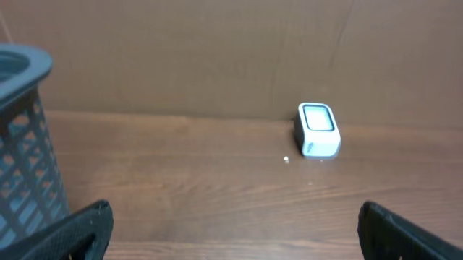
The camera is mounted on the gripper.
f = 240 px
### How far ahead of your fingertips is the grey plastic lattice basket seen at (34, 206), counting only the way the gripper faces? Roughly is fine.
12 centimeters along the approach axis.

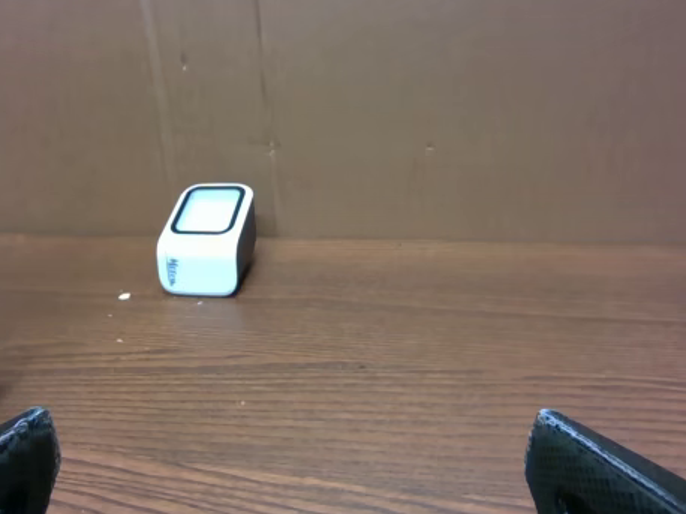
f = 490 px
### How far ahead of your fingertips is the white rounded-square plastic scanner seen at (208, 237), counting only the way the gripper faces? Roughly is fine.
41 centimeters along the approach axis.

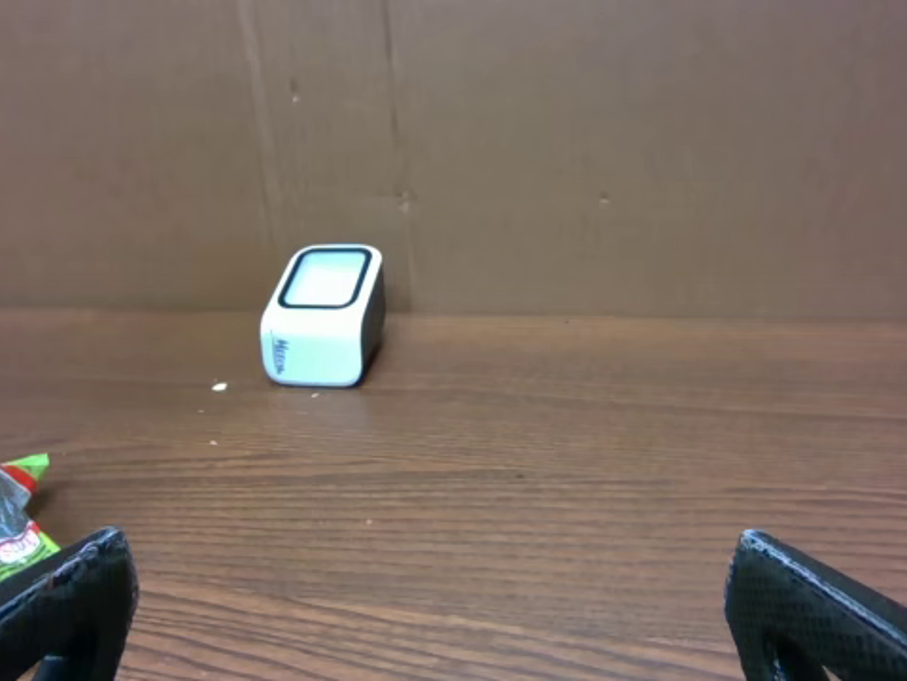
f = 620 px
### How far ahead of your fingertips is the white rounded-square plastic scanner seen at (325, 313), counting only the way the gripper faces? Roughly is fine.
41 centimeters along the approach axis.

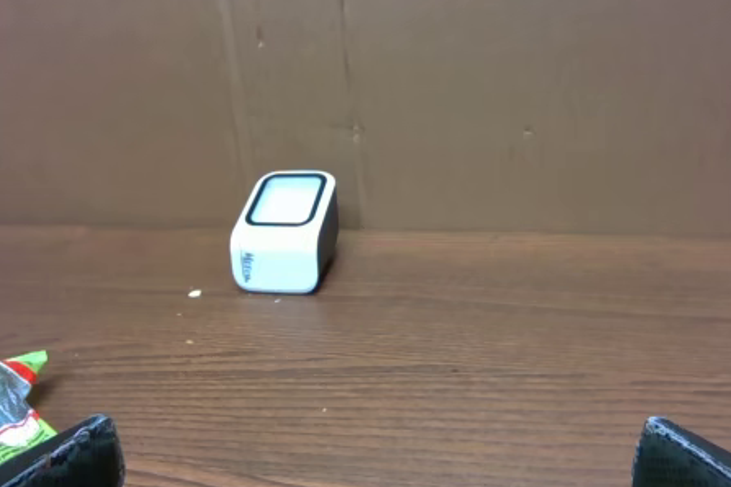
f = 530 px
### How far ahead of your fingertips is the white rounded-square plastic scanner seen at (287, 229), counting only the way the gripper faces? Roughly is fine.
41 centimeters along the approach axis.

